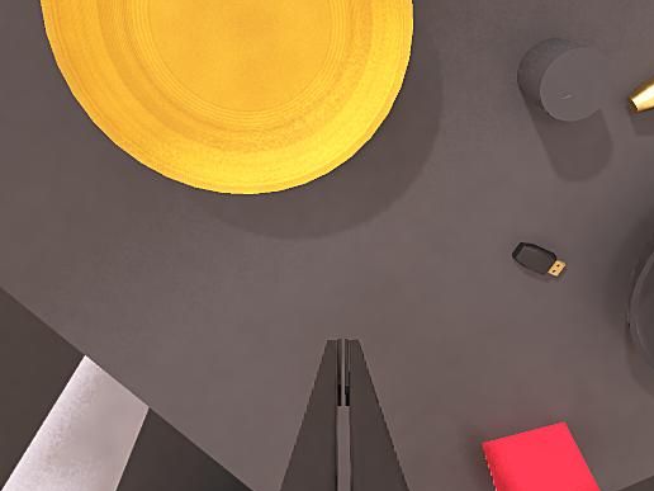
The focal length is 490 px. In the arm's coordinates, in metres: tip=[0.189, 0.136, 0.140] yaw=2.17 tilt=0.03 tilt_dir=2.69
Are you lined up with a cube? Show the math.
Cube: pixel (548, 490)
Where the gripper would land: (337, 204)
Error right in the picture ≈ 0.109 m
Error up in the picture ≈ -0.156 m
Picture right, in the arm's axes = (cos(yaw), sin(yaw)) = (cos(2.17), sin(2.17)) = (-0.564, 0.826)
Picture up, in the arm's axes = (-sin(yaw), cos(yaw)) = (-0.826, -0.564)
Move = error right * picture right + error up * picture up = 0.109 * (-0.564, 0.826) + (-0.156) * (-0.826, -0.564) = (0.067, 0.178) m
Goal = tip + move = (0.189, 0.136) + (0.067, 0.178) = (0.256, 0.314) m
Length of the move = sqrt(0.067^2 + 0.178^2) = 0.190 m
Lined up (within 0.02 m)? 0.190 >= 0.02, so no
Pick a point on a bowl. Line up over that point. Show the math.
Bowl: pixel (227, 5)
Where the gripper would land: (337, 204)
Error right in the picture ≈ -0.040 m
Error up in the picture ≈ 0.085 m
Picture right, in the arm's axes = (cos(yaw), sin(yaw)) = (cos(2.17), sin(2.17)) = (-0.564, 0.826)
Picture up, in the arm's axes = (-sin(yaw), cos(yaw)) = (-0.826, -0.564)
Move = error right * picture right + error up * picture up = -0.040 * (-0.564, 0.826) + 0.085 * (-0.826, -0.564) = (-0.048, -0.081) m
Goal = tip + move = (0.189, 0.136) + (-0.048, -0.081) = (0.141, 0.055) m
Length of the move = sqrt((-0.048)^2 + (-0.081)^2) = 0.094 m
Lined up to begin with (within 0.02 m)? 0.094 >= 0.02, so no
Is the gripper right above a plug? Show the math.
Plug: pixel (538, 259)
Where the gripper would land: (337, 204)
Error right in the picture ≈ 0.095 m
Error up in the picture ≈ -0.029 m
Picture right, in the arm's axes = (cos(yaw), sin(yaw)) = (cos(2.17), sin(2.17)) = (-0.564, 0.826)
Picture up, in the arm's axes = (-sin(yaw), cos(yaw)) = (-0.826, -0.564)
Move = error right * picture right + error up * picture up = 0.095 * (-0.564, 0.826) + (-0.029) * (-0.826, -0.564) = (-0.030, 0.095) m
Goal = tip + move = (0.189, 0.136) + (-0.030, 0.095) = (0.159, 0.231) m
Length of the move = sqrt((-0.030)^2 + 0.095^2) = 0.100 m
Lined up (within 0.02 m)? 0.100 >= 0.02, so no
